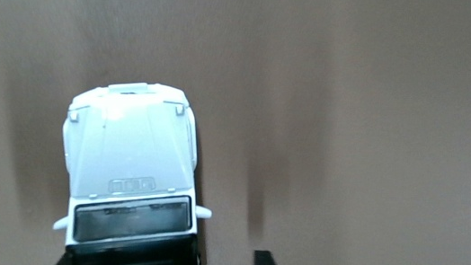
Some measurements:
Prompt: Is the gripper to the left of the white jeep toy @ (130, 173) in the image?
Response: no

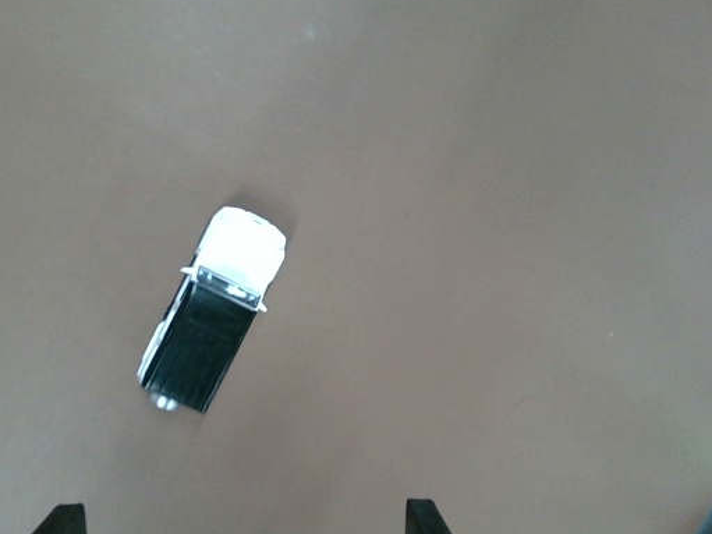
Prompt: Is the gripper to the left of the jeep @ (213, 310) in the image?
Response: no

